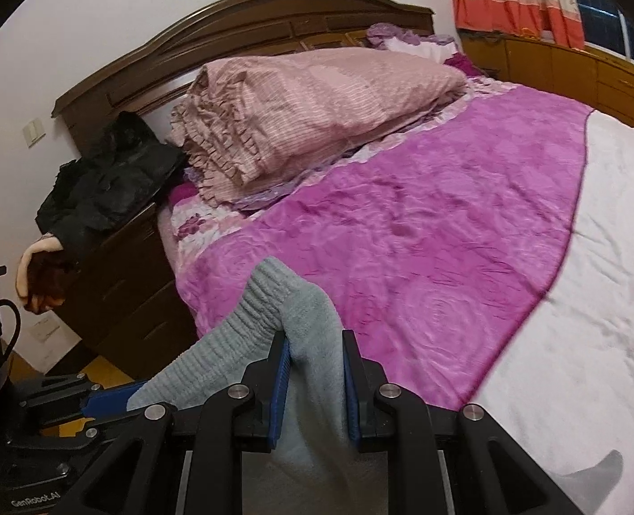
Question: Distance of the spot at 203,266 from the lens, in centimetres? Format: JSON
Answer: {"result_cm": 36.0}

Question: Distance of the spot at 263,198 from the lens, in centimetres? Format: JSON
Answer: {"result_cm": 46.2}

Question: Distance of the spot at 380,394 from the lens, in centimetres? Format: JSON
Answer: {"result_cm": 7.4}

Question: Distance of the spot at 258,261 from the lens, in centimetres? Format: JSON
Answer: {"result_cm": 35.0}

